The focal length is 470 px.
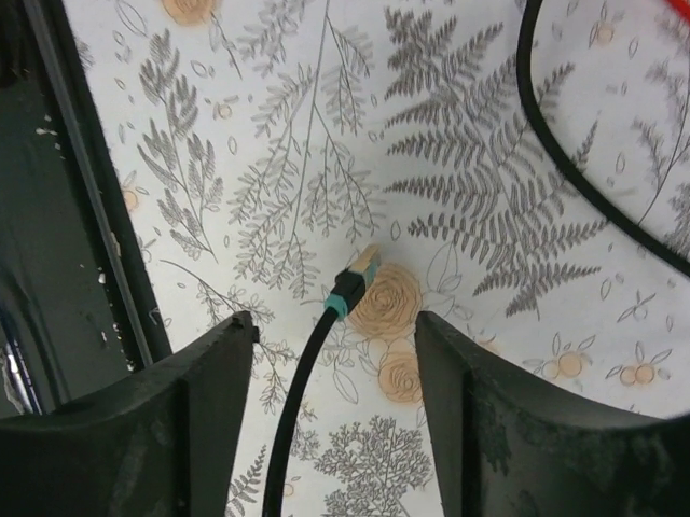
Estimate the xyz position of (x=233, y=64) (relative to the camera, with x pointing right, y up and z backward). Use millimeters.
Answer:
(-54, 94, -223)

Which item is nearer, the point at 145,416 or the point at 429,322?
the point at 145,416

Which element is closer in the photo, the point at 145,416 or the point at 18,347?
the point at 145,416

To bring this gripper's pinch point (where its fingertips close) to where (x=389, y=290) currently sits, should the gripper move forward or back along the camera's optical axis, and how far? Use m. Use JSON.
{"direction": "forward", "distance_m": 0.084}

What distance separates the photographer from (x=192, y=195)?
232 millimetres

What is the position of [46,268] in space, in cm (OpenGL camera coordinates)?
(-15.7, -0.5, -24.0)

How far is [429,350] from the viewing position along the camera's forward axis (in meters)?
0.12

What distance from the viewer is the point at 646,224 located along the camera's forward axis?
223 millimetres

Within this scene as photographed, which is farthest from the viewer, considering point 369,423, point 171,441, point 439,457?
point 369,423

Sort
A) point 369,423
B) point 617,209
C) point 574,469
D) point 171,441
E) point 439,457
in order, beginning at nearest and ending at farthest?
point 574,469 < point 171,441 < point 439,457 < point 617,209 < point 369,423

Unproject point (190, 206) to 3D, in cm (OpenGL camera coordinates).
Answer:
(-7.8, 2.6, -23.3)

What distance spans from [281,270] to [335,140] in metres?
0.07

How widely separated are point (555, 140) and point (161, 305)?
0.21m

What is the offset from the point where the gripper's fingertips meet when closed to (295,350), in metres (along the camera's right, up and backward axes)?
(-0.021, -0.028, -0.091)

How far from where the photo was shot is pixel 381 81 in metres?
0.22

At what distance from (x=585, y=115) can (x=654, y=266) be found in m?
0.08

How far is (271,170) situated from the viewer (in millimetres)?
229

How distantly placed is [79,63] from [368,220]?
163 millimetres

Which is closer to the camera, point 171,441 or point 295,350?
point 171,441

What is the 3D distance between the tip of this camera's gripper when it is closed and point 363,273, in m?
0.07

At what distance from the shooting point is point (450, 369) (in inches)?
3.94

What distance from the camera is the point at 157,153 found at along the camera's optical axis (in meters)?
0.23

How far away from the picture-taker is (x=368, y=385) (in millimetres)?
240

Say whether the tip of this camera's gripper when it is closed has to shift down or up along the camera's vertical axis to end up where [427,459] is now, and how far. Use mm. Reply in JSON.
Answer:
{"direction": "down", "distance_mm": 86}

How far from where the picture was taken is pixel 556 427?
0.06 metres

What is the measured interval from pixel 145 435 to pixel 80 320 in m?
0.21

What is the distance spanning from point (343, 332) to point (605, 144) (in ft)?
0.50
